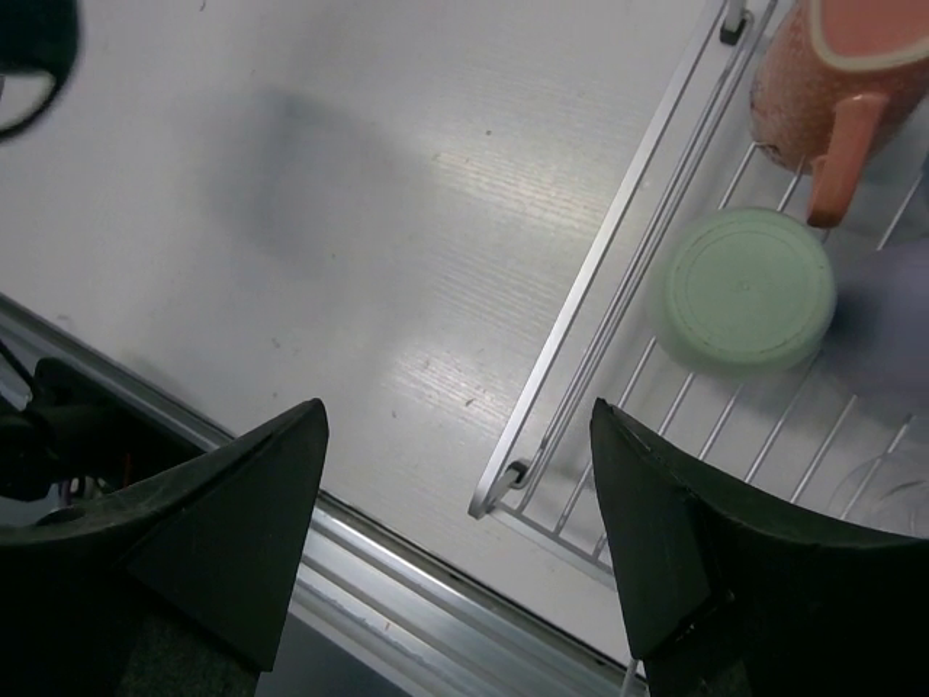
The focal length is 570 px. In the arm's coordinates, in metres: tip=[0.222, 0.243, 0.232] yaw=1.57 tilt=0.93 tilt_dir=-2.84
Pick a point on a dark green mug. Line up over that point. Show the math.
Dark green mug: at (39, 29)
Spot straight below the gripper: (600, 373)
Gap right in the picture: about -0.246 m
Gap up in the picture: about 0.174 m
Picture right, in the arm's axes = (cos(yaw), sin(yaw)) = (cos(1.57), sin(1.57)) = (0.001, 1.000)
Picture up, in the arm's axes = (-sin(yaw), cos(yaw)) = (-1.000, 0.001)
Move = gap right * picture right + gap up * picture up = -0.246 * (0.001, 1.000) + 0.174 * (-1.000, 0.001) = (-0.174, -0.246) m
New position = tip + move = (0.222, 0.243) + (-0.174, -0.246) = (0.048, -0.003) m
Length of the move = sqrt((-0.174)^2 + (-0.246)^2) = 0.301 m
Already lined up (within 0.02 m)? 0.301 >= 0.02, so no
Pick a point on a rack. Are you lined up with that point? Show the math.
Rack: at (788, 431)
Spot straight below the gripper: (600, 373)
Gap right in the picture: about 0.106 m
Gap up in the picture: about -0.031 m
Picture right, in the arm's axes = (cos(yaw), sin(yaw)) = (cos(1.57), sin(1.57)) = (0.001, 1.000)
Picture up, in the arm's axes = (-sin(yaw), cos(yaw)) = (-1.000, 0.001)
Move = gap right * picture right + gap up * picture up = 0.106 * (0.001, 1.000) + (-0.031) * (-1.000, 0.001) = (0.031, 0.106) m
New position = tip + move = (0.222, 0.243) + (0.031, 0.106) = (0.253, 0.349) m
Length of the move = sqrt(0.031^2 + 0.106^2) = 0.110 m
Lined up (within 0.02 m)? 0.110 >= 0.02, so no
